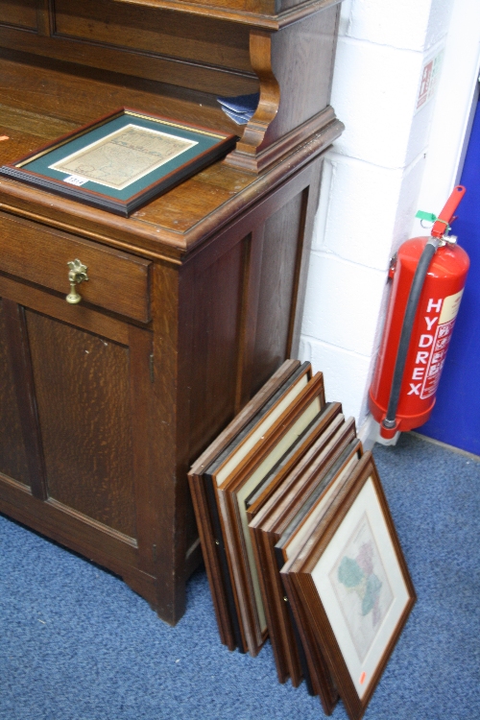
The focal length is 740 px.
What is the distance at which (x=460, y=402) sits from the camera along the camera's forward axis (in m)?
2.12

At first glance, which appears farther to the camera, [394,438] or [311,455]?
[394,438]

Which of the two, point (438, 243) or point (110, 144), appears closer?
point (110, 144)

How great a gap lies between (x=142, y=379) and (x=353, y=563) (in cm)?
59

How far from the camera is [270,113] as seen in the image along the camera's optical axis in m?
1.30

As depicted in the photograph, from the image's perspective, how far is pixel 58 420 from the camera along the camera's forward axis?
1.54 m

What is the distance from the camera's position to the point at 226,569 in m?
1.52

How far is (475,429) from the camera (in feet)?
7.01

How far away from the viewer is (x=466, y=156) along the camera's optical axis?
1.76 metres

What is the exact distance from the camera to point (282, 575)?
1358 mm

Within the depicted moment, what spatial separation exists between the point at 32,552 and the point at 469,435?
126 cm

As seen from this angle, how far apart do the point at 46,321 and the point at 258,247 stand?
43 centimetres

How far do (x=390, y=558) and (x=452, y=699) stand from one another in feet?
1.02

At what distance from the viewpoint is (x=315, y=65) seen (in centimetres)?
142

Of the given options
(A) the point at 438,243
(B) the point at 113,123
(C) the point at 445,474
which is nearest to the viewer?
(B) the point at 113,123

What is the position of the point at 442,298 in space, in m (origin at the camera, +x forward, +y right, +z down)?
(1.69, 0.46, -0.14)

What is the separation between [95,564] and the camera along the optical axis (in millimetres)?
1791

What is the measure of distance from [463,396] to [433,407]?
0.09m

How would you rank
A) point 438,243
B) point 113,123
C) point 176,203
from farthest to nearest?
1. point 438,243
2. point 113,123
3. point 176,203

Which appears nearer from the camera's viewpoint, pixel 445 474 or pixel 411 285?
pixel 411 285

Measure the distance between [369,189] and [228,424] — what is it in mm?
611

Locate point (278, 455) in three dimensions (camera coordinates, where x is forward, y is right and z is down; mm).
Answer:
(1582, 83, 205)

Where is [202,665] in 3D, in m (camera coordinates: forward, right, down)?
(1.59, -0.08, 0.66)
